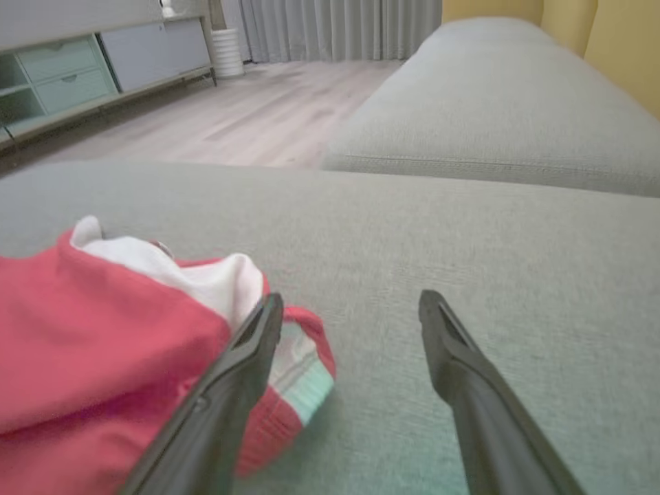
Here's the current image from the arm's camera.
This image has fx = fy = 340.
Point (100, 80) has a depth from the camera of 200 centimetres.
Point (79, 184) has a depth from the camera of 41 centimetres.
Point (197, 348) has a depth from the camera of 13 centimetres.
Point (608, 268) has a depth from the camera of 20 centimetres.
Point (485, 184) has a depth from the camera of 32 centimetres.
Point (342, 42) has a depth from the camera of 338 centimetres.
